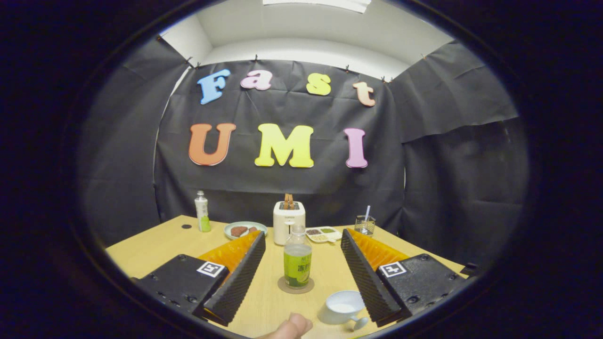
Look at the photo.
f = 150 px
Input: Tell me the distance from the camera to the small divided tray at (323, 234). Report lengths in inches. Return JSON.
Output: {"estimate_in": 25.2}
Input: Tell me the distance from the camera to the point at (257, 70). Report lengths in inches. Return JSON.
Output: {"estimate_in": 32.8}
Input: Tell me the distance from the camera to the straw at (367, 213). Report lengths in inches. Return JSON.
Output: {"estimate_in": 26.9}
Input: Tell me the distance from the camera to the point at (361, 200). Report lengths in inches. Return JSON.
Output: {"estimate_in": 36.6}
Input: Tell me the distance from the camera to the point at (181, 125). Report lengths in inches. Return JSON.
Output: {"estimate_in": 26.6}
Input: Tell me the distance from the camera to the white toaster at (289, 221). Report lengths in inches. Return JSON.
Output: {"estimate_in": 20.4}
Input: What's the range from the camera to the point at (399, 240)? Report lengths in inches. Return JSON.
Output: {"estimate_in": 20.6}
